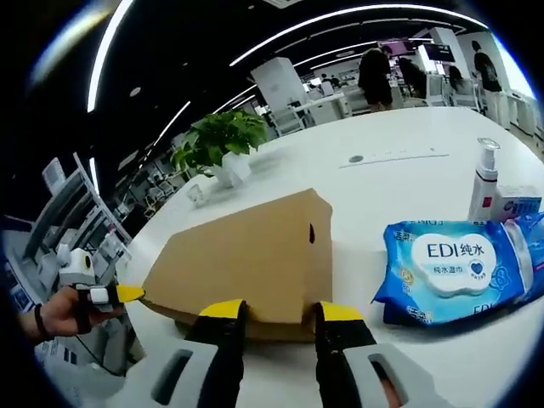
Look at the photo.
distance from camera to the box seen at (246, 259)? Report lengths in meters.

0.153 meters

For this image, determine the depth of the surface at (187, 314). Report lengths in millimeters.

141 millimeters

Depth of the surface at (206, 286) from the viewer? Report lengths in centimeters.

15.1 centimeters

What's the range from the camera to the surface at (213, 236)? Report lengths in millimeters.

209 millimeters

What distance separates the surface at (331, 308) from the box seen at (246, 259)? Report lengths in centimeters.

8.5 centimeters

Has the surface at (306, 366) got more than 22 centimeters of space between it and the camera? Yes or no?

no

